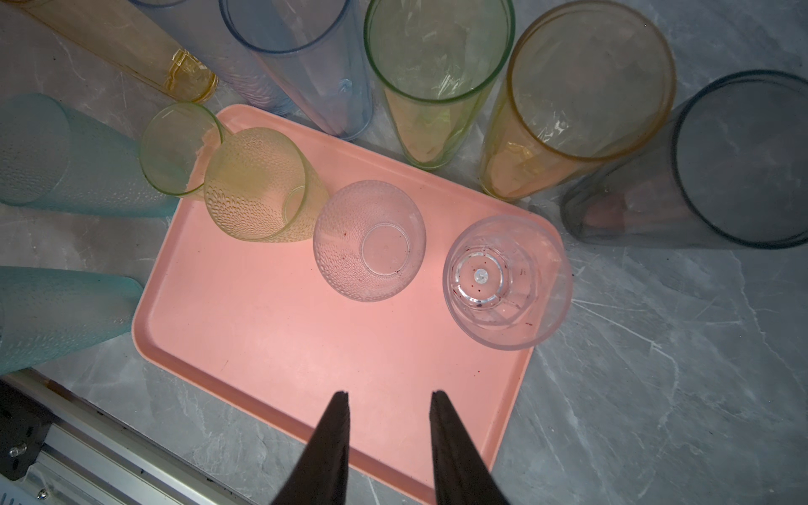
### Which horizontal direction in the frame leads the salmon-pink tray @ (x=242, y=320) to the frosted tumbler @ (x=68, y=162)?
Left.

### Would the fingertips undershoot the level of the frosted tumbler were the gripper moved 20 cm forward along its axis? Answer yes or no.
No.

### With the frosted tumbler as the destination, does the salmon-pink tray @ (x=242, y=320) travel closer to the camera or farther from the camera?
Closer.

